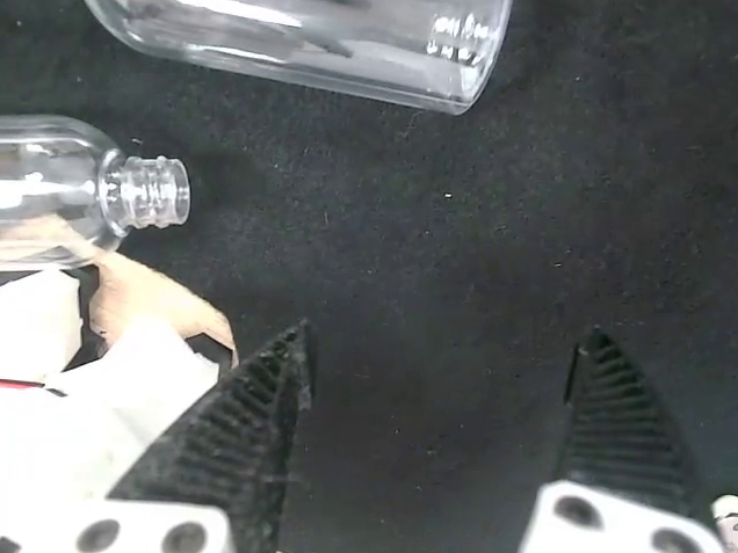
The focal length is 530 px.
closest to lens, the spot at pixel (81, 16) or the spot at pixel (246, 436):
the spot at pixel (246, 436)
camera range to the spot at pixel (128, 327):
18 centimetres
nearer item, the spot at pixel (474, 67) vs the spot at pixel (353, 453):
the spot at pixel (474, 67)
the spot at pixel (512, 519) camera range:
23 centimetres
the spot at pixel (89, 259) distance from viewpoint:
16 centimetres
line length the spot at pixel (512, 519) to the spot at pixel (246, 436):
18 centimetres
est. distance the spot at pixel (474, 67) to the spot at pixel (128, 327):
14 centimetres
